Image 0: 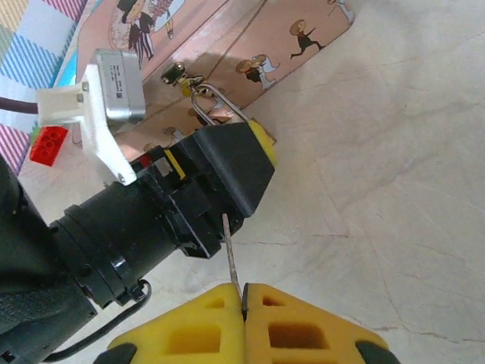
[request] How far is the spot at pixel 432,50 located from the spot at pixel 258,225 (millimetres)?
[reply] 162 mm
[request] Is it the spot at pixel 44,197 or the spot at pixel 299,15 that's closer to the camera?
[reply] The spot at pixel 299,15
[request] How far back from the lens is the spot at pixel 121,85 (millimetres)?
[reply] 199 mm
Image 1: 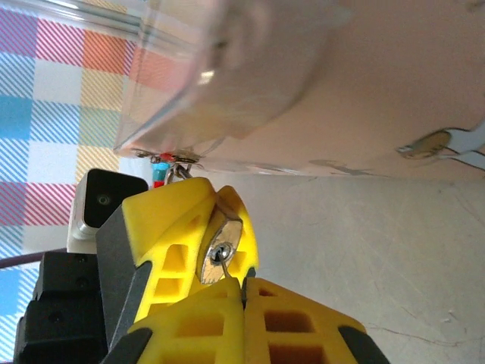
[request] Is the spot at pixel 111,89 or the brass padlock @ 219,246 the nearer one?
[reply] The brass padlock @ 219,246
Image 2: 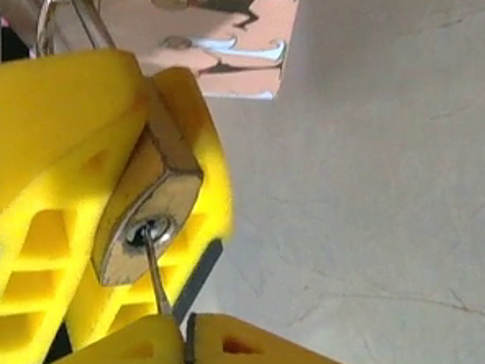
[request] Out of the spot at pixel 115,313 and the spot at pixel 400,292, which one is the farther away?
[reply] The spot at pixel 400,292
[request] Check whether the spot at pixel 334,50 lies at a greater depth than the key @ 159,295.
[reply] Yes
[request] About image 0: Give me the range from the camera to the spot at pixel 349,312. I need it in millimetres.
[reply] 202 mm
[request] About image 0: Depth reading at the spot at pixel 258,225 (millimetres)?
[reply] 260 mm
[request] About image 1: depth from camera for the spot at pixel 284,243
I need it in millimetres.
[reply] 208 mm
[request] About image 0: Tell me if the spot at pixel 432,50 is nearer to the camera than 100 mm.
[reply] No
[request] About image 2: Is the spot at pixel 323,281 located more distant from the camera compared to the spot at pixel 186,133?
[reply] Yes
